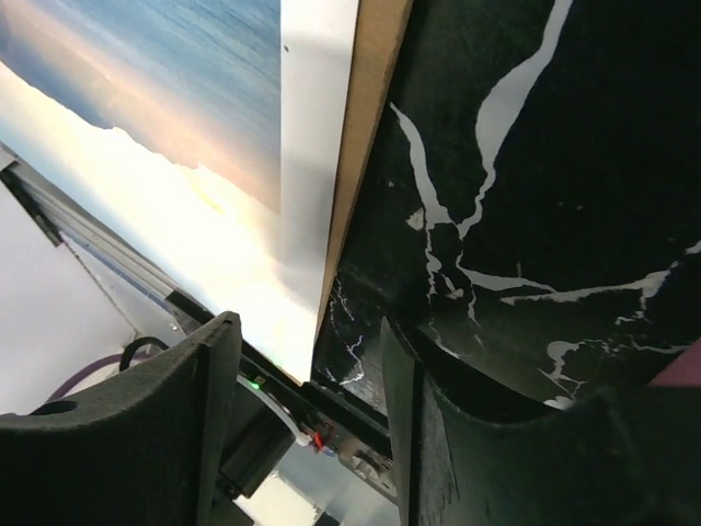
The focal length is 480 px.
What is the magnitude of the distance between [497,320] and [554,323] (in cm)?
1.5

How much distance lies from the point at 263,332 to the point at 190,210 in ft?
0.270

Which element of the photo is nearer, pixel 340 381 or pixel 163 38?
pixel 163 38

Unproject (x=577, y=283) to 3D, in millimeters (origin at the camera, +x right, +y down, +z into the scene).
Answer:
(45, 4, 95)

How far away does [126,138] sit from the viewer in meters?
0.176

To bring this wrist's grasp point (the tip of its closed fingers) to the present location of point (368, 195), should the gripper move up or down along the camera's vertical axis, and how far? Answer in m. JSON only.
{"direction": "up", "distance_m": 0.036}

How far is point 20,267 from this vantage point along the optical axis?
457mm

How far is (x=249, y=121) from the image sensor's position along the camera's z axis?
0.122 m

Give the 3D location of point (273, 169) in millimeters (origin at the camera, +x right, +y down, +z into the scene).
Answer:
(-21, -26, 131)

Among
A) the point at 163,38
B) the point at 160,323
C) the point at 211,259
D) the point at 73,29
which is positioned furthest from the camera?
the point at 160,323

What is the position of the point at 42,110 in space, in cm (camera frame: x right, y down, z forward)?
(-14.3, -7.1, 21.4)

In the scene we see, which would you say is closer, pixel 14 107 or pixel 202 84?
pixel 202 84

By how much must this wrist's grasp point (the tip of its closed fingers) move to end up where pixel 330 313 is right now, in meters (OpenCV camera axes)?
(0.006, 0.000, 0.031)

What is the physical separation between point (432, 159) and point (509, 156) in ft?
0.054

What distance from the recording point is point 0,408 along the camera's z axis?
503mm

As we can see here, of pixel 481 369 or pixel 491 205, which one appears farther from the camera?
pixel 481 369

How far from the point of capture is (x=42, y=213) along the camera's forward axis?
45.0cm

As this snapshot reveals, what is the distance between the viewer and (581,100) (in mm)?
70

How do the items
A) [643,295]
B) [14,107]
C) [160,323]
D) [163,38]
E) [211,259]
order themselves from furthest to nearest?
[160,323]
[14,107]
[211,259]
[163,38]
[643,295]

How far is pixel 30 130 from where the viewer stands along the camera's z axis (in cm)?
25.3

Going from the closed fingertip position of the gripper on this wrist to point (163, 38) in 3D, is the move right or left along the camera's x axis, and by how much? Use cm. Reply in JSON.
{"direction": "left", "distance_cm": 3.4}

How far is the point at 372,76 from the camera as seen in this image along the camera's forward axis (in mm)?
89

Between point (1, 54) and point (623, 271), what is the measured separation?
0.803 feet

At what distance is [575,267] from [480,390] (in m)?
0.031

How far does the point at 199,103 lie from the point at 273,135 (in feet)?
0.090

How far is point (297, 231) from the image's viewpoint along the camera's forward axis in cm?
14.7

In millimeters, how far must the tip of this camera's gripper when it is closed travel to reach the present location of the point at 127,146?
103
